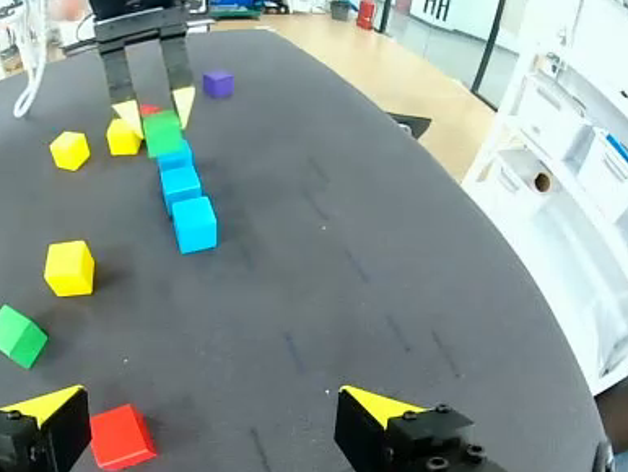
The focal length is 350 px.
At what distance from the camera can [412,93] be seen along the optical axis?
271.4 centimetres

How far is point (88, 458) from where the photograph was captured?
0.141 metres

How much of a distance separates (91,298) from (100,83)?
409 millimetres

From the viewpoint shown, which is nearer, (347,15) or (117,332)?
(117,332)

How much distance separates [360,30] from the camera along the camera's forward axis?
3967 mm

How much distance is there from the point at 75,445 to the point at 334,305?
0.208 m

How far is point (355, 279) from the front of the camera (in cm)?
28.1

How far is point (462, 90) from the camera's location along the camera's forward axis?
10.568 ft

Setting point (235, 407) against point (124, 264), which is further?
point (124, 264)

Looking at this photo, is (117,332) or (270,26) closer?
(117,332)

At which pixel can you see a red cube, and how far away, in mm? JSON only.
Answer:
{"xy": [121, 437], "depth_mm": 136}

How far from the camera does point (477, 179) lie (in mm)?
1585

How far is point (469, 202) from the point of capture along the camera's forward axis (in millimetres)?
397

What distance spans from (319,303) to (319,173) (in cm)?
15.6

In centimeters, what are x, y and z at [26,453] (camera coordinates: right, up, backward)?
(-5.8, -4.6, -4.2)

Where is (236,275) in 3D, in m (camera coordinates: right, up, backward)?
(-0.059, -0.030, -0.256)

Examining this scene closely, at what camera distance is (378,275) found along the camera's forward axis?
0.946 feet

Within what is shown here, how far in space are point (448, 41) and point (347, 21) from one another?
1.453 metres
